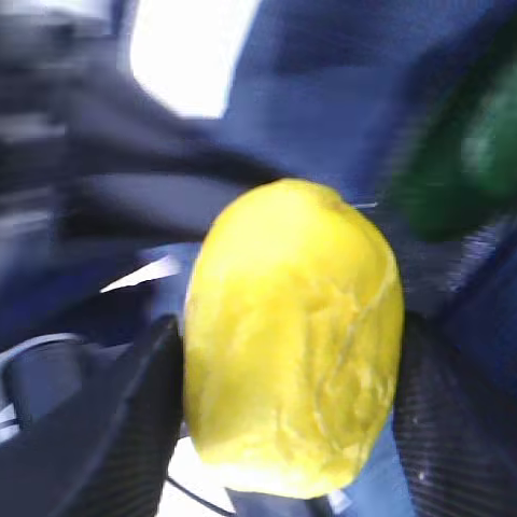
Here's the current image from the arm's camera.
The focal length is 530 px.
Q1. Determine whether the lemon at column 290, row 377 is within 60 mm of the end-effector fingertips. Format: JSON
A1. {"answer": true}

